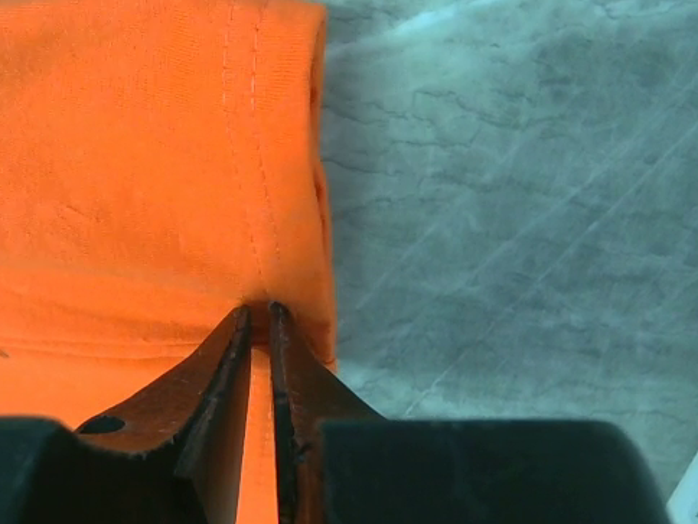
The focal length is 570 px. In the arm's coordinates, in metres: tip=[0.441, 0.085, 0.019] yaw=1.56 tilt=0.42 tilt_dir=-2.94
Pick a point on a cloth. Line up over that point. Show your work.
Cloth: at (58, 178)
Spot straight below the gripper: (259, 321)
Error right in the image ≈ -0.047 m
Error up in the image ≈ 0.038 m
Image right, in the arm's axes = (cos(yaw), sin(yaw)) = (cos(1.56), sin(1.56)) = (0.011, 1.000)
Image up, in the arm's axes = (-sin(yaw), cos(yaw)) = (-1.000, 0.011)
Move = error right * image right + error up * image up = -0.047 * (0.011, 1.000) + 0.038 * (-1.000, 0.011) = (-0.039, -0.047) m
Target = tip + move = (0.441, 0.085) + (-0.039, -0.047) = (0.402, 0.038) m
Distance to move = sqrt((-0.039)^2 + (-0.047)^2) = 0.061 m
Lined up before moving (within 0.02 m)? 0.061 >= 0.02, so no
